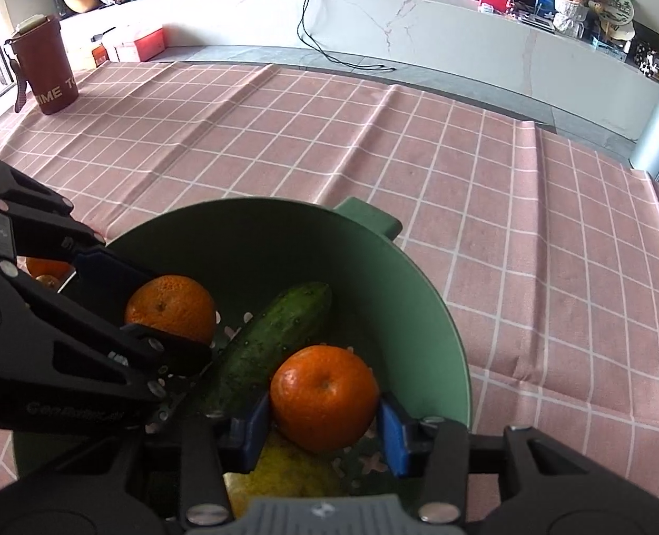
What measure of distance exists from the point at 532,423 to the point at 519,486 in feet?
0.547

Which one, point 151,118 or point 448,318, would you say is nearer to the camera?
point 448,318

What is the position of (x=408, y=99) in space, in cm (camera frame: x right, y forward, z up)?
(9.1, 42.4, 19.7)

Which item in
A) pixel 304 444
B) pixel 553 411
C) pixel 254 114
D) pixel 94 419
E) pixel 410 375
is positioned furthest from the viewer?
pixel 254 114

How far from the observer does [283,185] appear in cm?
32.2

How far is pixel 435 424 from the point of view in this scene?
0.304 feet

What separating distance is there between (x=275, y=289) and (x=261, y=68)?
39.2 centimetres

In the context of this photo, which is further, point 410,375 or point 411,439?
point 410,375

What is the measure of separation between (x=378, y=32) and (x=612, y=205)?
1364mm

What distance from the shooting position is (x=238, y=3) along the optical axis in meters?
1.425

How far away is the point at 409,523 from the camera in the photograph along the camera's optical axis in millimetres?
50

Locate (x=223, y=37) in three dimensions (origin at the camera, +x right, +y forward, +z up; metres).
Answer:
(-0.483, 1.576, 1.090)

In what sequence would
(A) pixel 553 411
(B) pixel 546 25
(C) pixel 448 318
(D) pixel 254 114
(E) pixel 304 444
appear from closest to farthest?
1. (E) pixel 304 444
2. (C) pixel 448 318
3. (A) pixel 553 411
4. (D) pixel 254 114
5. (B) pixel 546 25

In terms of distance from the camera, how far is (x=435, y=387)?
15.0 centimetres

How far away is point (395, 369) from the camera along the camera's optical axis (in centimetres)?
18.4

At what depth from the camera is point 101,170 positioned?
0.352 metres

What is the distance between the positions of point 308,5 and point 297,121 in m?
1.346

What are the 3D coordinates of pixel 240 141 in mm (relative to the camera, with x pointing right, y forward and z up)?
(-86, 368, 124)

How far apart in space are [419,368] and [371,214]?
0.075m

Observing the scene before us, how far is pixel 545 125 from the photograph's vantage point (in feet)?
3.921

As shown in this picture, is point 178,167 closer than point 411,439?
No

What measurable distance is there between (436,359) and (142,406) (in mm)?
112

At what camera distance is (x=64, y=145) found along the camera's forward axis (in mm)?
396
